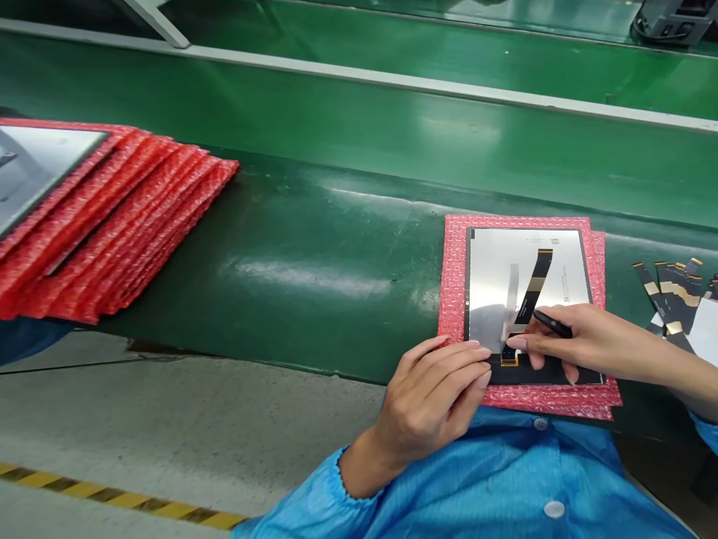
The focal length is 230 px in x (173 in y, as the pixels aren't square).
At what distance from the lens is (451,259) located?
0.27m

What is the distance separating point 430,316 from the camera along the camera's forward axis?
27.1 centimetres

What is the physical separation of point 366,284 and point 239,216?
220 mm

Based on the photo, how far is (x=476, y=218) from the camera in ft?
0.90

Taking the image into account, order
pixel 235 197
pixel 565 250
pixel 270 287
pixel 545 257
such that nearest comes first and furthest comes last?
1. pixel 545 257
2. pixel 565 250
3. pixel 270 287
4. pixel 235 197

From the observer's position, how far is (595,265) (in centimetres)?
19.8

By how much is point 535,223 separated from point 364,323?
26.7cm

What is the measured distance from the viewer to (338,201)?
1.233ft

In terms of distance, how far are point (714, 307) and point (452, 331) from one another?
32.5 centimetres

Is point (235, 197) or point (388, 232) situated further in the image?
point (235, 197)

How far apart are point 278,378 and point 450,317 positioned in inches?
43.67

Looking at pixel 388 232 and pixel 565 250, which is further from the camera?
pixel 388 232

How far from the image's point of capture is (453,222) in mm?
285

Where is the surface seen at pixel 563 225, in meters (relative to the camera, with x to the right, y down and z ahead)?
(0.246, -0.078, 0.226)

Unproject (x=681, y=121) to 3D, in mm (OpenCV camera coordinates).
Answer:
(533, -363, 213)

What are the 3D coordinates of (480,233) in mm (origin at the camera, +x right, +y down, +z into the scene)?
(141, -62, 265)

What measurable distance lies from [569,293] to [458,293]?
0.13 m

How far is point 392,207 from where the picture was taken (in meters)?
0.34

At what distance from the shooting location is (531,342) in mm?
178

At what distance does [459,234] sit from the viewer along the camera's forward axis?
27.7 cm

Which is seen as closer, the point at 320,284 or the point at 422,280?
the point at 422,280

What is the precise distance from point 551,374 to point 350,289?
0.859 feet

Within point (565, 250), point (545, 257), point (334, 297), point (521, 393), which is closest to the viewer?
point (545, 257)
